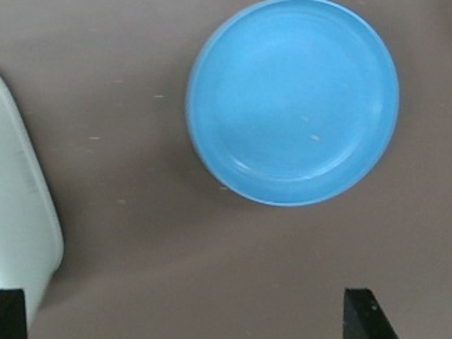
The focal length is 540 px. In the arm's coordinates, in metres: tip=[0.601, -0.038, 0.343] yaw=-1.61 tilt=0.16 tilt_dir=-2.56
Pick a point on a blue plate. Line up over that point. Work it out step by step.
Blue plate: at (291, 100)
Spot straight below the gripper: (173, 80)
Gap right in the picture ≈ 0.112 m
Gap up in the picture ≈ -0.023 m
Picture right, in the arm's axes = (cos(yaw), sin(yaw)) = (cos(-1.61), sin(-1.61)) = (-0.039, -0.999)
Picture up, in the arm's axes = (-sin(yaw), cos(yaw)) = (0.999, -0.039)
Move = gap right × picture right + gap up × picture up = 0.112 × (-0.039, -0.999) + (-0.023) × (0.999, -0.039) = (-0.027, -0.111) m
Goal = tip + move = (0.601, -0.038) + (-0.027, -0.111) = (0.574, -0.149) m
Distance to move = √((-0.027)² + (-0.111)²) = 0.114 m
Lined up to begin with (within 0.02 m)? 0.114 ≥ 0.02, so no
